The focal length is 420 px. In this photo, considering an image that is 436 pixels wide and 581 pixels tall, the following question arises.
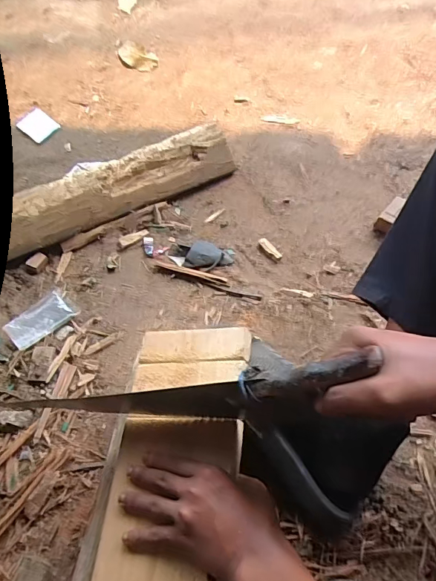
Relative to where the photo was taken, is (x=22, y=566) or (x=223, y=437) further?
(x=22, y=566)

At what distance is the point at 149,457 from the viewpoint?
422 millimetres

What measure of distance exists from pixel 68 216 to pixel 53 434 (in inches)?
13.26

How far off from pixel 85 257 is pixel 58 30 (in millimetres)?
600

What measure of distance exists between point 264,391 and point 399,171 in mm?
572

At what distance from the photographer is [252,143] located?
782 mm

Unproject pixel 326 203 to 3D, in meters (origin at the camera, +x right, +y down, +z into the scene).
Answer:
(0.185, -0.148, 0.720)

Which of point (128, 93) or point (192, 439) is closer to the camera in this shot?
point (192, 439)

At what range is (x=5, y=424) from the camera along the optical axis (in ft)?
1.83

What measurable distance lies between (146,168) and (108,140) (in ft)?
0.51

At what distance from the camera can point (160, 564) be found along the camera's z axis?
0.38m

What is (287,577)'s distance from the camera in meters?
0.29

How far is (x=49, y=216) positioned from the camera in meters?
0.68

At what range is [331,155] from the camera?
76.6 centimetres

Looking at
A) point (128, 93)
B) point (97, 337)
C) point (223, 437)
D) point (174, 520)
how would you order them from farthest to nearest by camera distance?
point (128, 93)
point (97, 337)
point (223, 437)
point (174, 520)

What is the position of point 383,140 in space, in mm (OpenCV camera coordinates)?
(304, -275, 774)

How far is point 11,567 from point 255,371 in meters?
0.39

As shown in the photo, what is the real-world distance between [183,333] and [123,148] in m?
0.47

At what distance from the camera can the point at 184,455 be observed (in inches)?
16.25

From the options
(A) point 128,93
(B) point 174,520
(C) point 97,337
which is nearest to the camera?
(B) point 174,520

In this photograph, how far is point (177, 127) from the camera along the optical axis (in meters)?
0.81

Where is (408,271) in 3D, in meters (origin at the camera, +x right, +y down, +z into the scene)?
(0.199, -0.019, 0.443)

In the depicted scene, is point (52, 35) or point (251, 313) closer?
point (251, 313)
